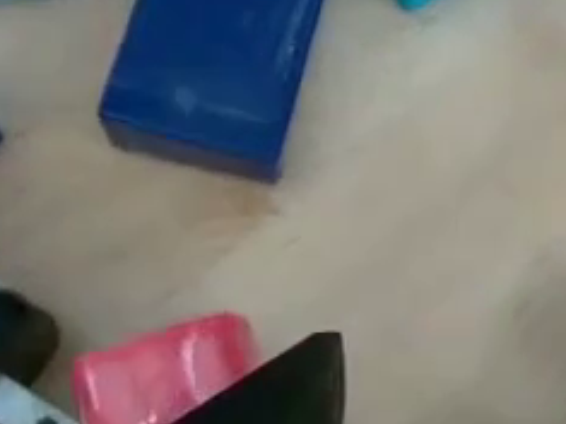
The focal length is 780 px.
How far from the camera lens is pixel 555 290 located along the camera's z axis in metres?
0.16

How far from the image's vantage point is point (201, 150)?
0.526 ft

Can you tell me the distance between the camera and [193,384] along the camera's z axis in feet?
0.45

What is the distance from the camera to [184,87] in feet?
0.52

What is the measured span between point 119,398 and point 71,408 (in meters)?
0.02

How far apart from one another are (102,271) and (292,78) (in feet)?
0.17

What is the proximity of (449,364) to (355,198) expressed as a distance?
0.132 ft

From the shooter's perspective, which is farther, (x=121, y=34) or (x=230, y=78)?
(x=121, y=34)

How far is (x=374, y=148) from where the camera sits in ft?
0.57

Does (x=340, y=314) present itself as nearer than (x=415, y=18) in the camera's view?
Yes

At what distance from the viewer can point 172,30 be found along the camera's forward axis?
0.529 ft

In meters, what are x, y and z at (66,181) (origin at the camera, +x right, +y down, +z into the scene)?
(-0.041, -0.006, 0.169)

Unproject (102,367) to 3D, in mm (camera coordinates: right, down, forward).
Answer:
(-29, 26, 139)

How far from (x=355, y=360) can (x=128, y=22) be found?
0.08 meters

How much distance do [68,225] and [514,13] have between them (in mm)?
109

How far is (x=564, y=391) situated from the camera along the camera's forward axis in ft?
0.52

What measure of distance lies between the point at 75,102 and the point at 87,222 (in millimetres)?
26

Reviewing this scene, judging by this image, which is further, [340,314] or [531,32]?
[531,32]

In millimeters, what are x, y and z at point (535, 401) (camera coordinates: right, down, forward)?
(52, 39, 157)

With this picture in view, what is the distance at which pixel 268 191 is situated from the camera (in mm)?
170

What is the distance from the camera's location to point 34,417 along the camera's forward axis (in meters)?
0.14
